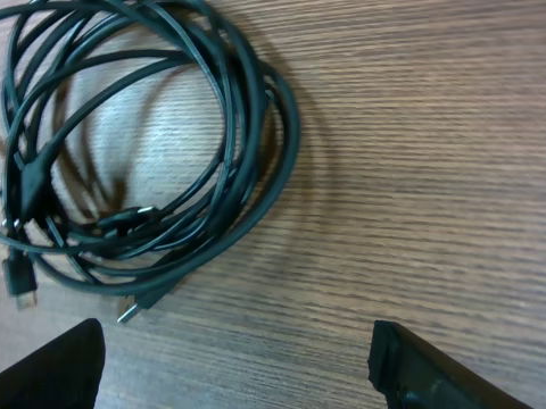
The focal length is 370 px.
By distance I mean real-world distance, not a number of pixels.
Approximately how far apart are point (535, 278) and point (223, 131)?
0.12 meters

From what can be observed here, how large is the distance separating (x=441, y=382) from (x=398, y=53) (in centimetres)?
11.1

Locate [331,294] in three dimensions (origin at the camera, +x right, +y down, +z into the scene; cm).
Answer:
(2.2, 3.4, 14.1)

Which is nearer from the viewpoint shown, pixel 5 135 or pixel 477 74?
pixel 477 74

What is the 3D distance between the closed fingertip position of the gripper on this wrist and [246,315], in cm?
5.6

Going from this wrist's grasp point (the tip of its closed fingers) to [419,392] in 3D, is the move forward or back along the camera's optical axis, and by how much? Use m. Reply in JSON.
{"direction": "back", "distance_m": 0.017}

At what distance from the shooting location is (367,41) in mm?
139

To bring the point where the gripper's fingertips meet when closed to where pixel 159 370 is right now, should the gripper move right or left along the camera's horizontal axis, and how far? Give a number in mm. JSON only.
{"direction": "left", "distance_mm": 42}

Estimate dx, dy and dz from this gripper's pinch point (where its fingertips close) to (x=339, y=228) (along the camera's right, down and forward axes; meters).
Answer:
(0.033, -0.026, 0.046)

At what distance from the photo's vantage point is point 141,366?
0.16 metres

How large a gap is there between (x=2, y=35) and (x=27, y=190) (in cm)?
11.1

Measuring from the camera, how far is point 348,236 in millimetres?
140

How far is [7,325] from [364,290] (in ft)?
0.60

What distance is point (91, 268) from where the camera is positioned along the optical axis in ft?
0.52

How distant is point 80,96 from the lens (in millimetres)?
175

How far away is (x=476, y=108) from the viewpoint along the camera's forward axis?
130 millimetres

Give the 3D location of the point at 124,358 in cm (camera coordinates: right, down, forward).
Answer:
(-6.8, 7.1, 16.4)

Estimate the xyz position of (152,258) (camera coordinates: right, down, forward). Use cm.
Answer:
(-5.3, 2.4, 16.0)

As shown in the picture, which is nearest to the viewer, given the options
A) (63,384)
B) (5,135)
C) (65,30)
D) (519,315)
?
(63,384)

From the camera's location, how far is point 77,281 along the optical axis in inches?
5.96

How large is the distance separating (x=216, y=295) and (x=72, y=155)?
0.331 feet

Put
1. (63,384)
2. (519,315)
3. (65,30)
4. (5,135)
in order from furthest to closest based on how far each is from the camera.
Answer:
(5,135) → (65,30) → (519,315) → (63,384)

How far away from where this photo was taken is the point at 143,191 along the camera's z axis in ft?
0.54

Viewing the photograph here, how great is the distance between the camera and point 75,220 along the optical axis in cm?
17.3

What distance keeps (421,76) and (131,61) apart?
0.409 feet

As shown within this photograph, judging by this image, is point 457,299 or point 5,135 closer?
point 457,299

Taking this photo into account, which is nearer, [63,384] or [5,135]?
[63,384]
